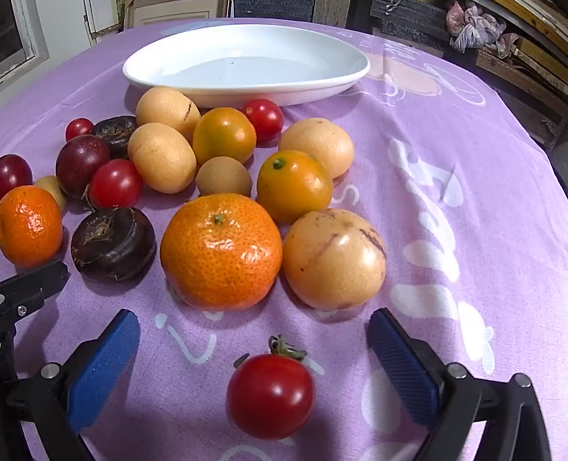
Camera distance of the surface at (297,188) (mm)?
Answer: 124
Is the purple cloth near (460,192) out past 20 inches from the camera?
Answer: no
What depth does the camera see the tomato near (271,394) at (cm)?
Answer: 7.4
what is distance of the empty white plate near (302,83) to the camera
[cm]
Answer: 17.7
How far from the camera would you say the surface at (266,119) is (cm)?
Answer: 17.2
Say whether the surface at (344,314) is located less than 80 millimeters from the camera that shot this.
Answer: no
